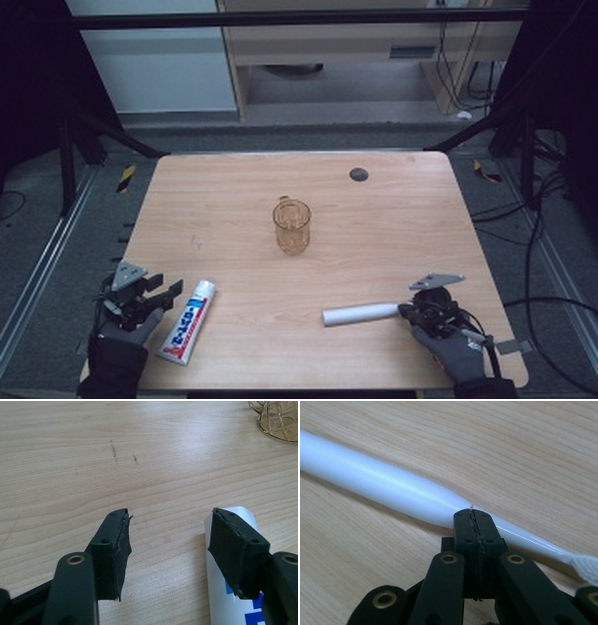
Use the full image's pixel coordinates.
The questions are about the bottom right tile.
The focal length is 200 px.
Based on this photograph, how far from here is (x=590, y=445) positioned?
0.446 ft

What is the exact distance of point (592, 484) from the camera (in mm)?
127

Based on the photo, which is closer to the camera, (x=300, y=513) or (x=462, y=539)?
(x=462, y=539)

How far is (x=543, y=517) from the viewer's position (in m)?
0.124

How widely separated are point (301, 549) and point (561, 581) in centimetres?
15.3

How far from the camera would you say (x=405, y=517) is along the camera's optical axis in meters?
0.132

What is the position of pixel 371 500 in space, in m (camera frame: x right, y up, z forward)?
(-0.053, 0.009, 0.138)

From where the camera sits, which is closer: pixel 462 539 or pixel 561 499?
pixel 462 539

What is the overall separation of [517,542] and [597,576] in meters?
0.037

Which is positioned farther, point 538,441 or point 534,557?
point 538,441

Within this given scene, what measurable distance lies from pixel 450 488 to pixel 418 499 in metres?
0.028

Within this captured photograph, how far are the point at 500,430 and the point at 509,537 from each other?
0.291 feet

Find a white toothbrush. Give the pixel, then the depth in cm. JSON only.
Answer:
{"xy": [372, 480], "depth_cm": 12.5}

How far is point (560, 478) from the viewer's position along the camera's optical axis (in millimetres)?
131

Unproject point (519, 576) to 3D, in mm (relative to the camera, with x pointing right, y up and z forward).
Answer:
(21, -19, 61)

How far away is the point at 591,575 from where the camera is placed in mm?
87

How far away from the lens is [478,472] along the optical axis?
0.451 feet

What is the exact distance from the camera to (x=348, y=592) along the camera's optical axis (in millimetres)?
121
